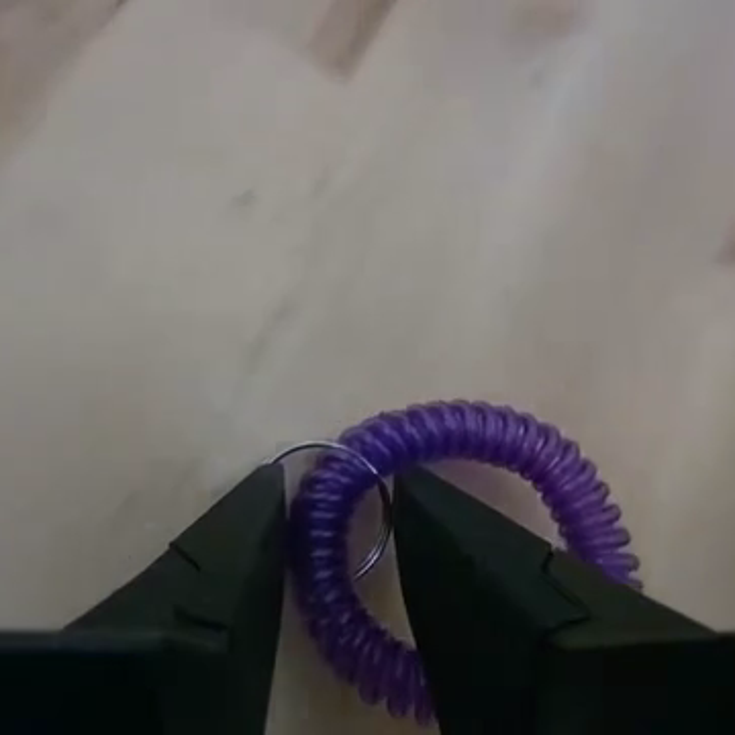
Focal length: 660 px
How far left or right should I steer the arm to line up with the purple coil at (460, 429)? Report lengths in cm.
right: 1.9cm
